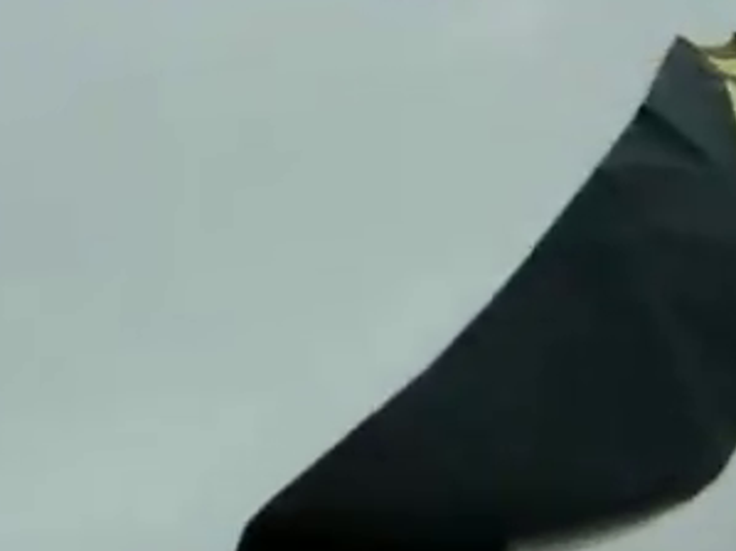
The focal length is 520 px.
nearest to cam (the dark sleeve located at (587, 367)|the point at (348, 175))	the dark sleeve located at (587, 367)
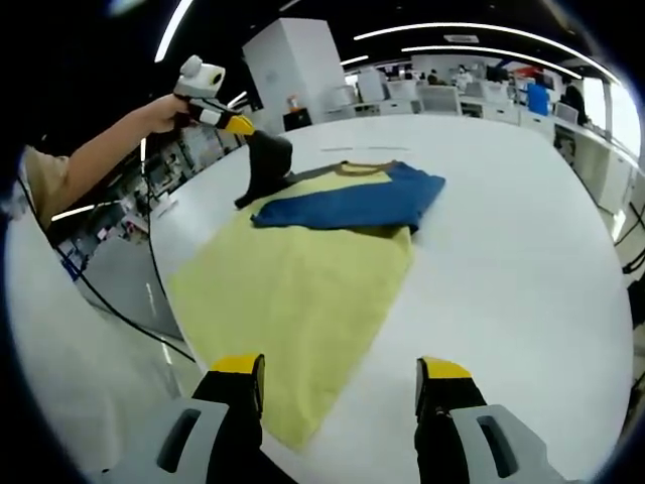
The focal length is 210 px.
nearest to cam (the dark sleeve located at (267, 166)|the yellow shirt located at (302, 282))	the yellow shirt
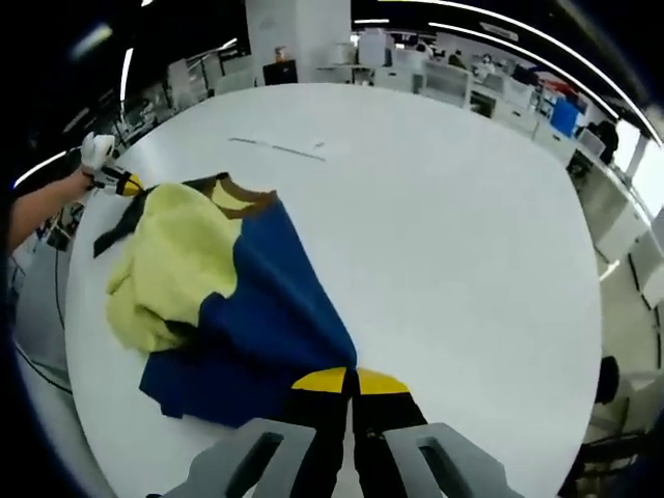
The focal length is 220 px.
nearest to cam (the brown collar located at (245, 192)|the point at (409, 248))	the point at (409, 248)
